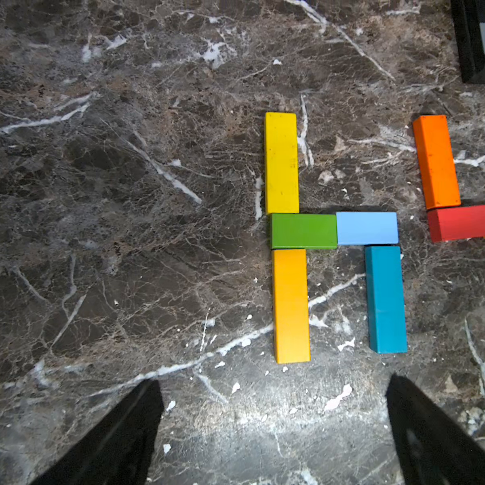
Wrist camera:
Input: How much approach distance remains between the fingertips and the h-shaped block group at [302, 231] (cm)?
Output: 15.9 cm.
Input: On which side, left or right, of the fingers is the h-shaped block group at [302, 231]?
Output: Right.
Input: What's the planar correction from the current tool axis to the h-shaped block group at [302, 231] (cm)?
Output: Right by 3.0 cm, then down by 2.0 cm.
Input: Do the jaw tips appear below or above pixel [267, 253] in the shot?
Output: Below.
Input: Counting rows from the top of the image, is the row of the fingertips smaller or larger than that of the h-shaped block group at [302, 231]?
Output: Larger.
